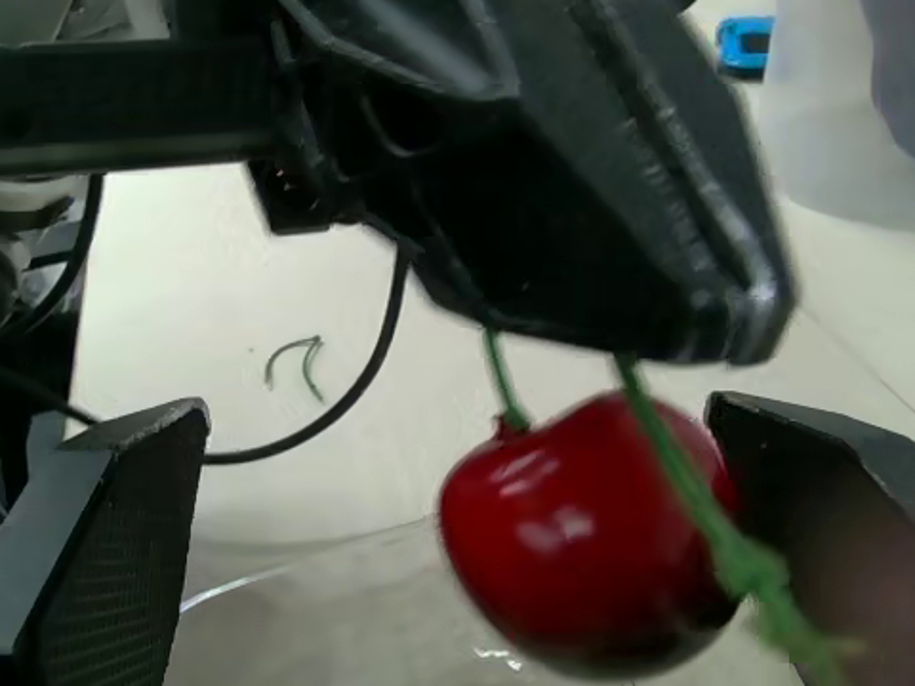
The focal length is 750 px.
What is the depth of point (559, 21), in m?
0.07
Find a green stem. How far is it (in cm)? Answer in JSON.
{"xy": [750, 568], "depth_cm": 7.2}
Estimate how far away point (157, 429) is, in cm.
8.3
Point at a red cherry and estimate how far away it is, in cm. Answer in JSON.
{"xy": [572, 544], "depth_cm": 7.7}
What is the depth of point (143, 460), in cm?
7.7
